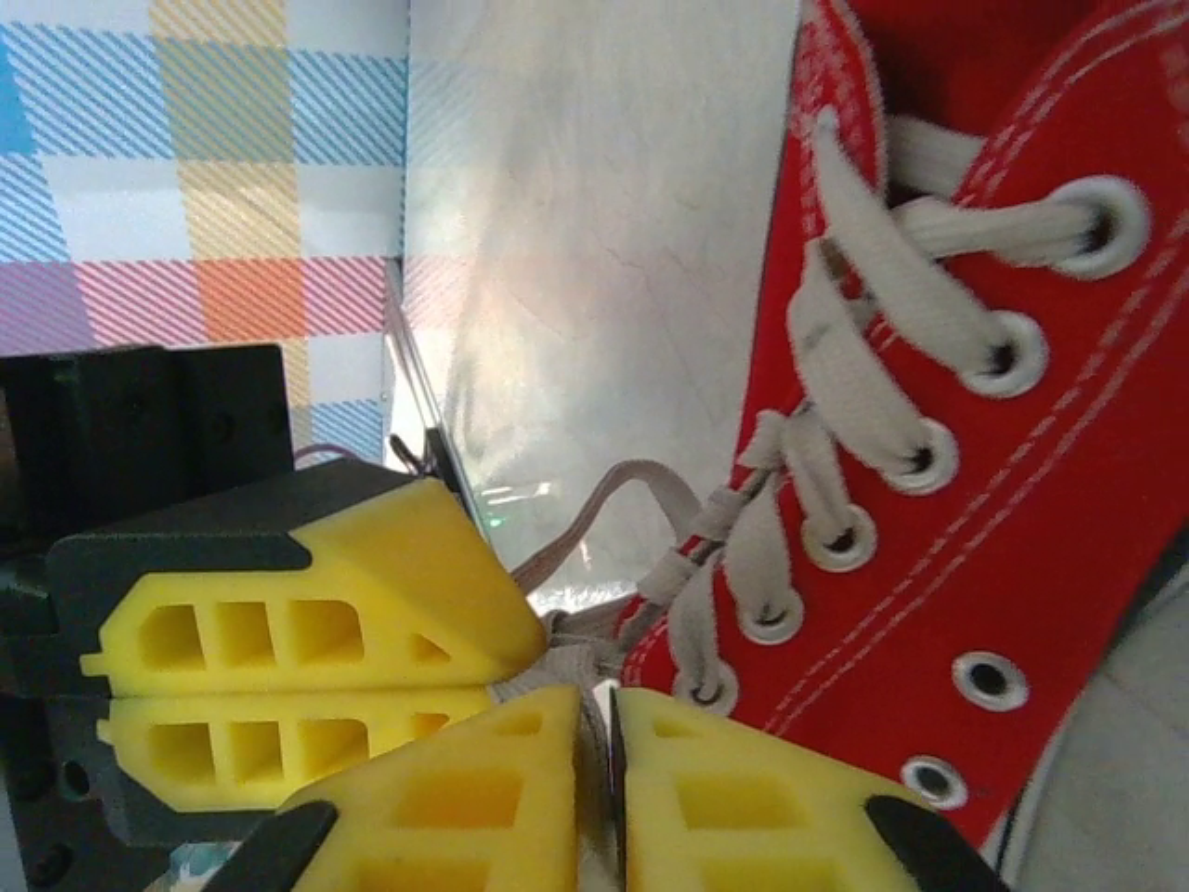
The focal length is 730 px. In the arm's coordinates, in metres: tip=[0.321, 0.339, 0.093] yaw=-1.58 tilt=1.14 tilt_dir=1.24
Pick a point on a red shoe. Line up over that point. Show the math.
Red shoe: pixel (935, 534)
Spot straight below the gripper: (763, 679)
Error right in the image: about 0.016 m
Error up in the image: about 0.024 m
Image right, in the arm's axes = (cos(yaw), sin(yaw)) = (cos(-1.58), sin(-1.58)) = (-0.009, -1.000)
Image up, in the arm's axes = (-sin(yaw), cos(yaw)) = (1.000, -0.009)
Move = error right * image right + error up * image up = 0.016 * (-0.009, -1.000) + 0.024 * (1.000, -0.009) = (0.024, -0.016) m
Target = tip + move = (0.321, 0.339) + (0.024, -0.016) = (0.345, 0.323) m
Distance to move = sqrt(0.024^2 + (-0.016)^2) = 0.029 m
Lined up before moving (within 0.02 m)? 0.029 >= 0.02, so no
